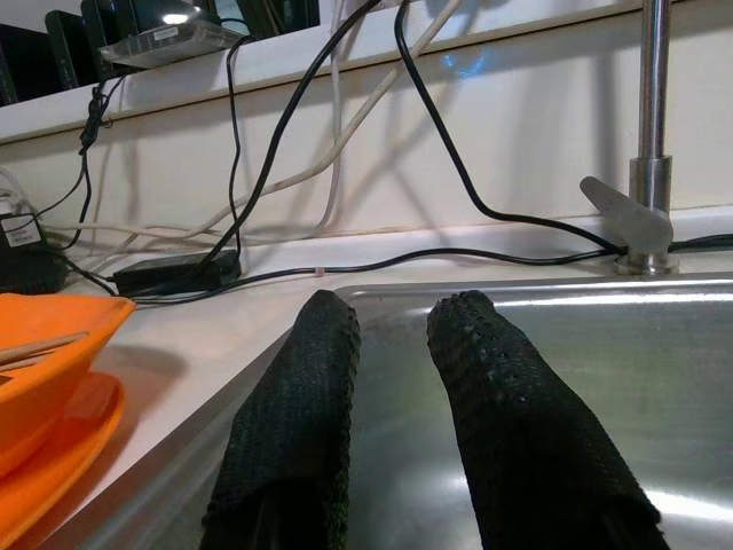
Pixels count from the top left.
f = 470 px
Camera distance of point (64, 190)?
Answer:
0.604 m
For this photo, is point (572, 244) or point (228, 126) closer to the camera?
Answer:
point (572, 244)
Is point (165, 219) more than 0.39 m from where the picture was taken? True or false?
Answer:
true
Along the viewing direction, how far away is point (127, 224)?
Answer:
0.588 m
Estimate the camera's range to point (389, 34).
Answer:
0.395 m
Give an estimate of the distance between point (127, 224) and point (389, 34).
Answer:
0.412 m
Please determine how far apart point (228, 126) and point (646, 322) are.
Answer:
0.445 m
So how far away from us is point (646, 322) in this picture?
Answer:
0.323 m
